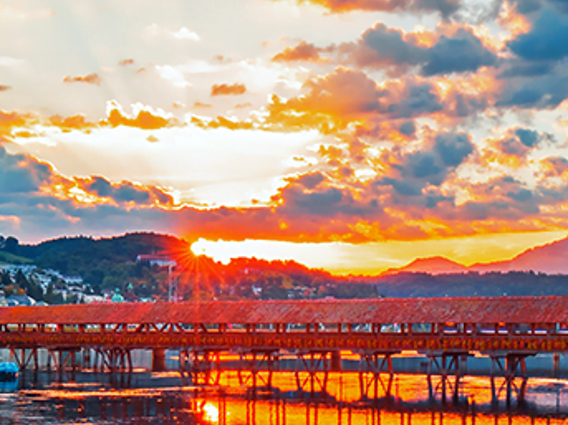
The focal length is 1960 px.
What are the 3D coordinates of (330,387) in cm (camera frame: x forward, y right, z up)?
(7098, 171, -633)

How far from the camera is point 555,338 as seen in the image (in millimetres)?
60351

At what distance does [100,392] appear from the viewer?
6687 centimetres

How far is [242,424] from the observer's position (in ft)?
157

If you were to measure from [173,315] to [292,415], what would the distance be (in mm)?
28376

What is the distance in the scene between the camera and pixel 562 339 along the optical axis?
60232 millimetres

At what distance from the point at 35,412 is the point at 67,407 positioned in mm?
3412

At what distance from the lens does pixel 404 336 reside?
6501 cm

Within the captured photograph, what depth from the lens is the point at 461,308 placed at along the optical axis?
66.4 meters

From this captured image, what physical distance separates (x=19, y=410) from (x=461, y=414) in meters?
11.7

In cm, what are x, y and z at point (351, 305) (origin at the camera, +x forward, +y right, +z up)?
(7019, 246, -331)

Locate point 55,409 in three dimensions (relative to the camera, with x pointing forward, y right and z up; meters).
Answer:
(54.59, -6.13, -5.37)

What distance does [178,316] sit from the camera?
79291mm

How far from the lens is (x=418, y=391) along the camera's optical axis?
2675 inches

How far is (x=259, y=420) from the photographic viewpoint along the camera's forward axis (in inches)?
1945
